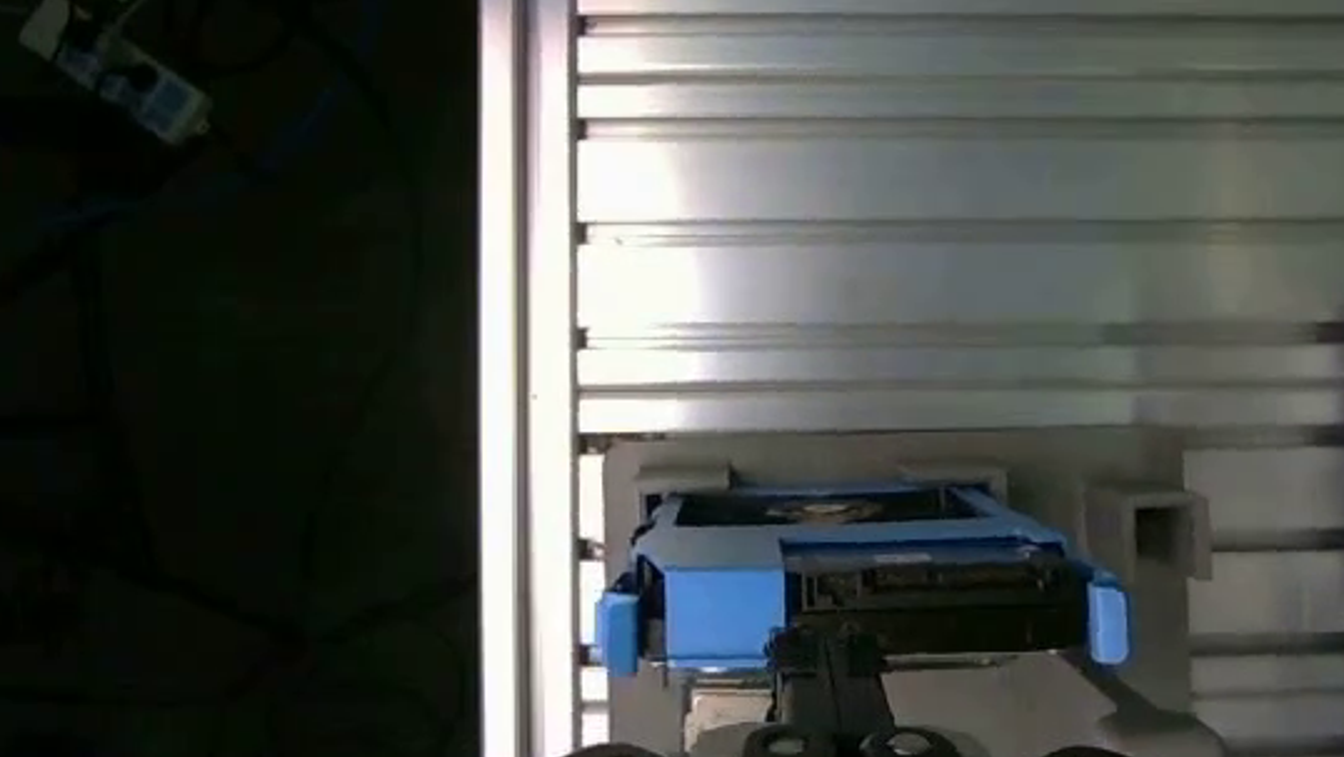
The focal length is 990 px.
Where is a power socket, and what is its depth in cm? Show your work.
Pixel: (116, 68)
Endpoints: (33, 15), (204, 129)
Span in pixels = √((204 − 33)² + (129 − 15)²) = 206 px
Physical span ≈ 24.0 cm
Distance = focal length × physical span / span in pixels = 990 × 24.0 / 206 = 115.3 cm
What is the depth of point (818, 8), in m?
0.38
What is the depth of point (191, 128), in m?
1.18
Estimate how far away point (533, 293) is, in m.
0.38
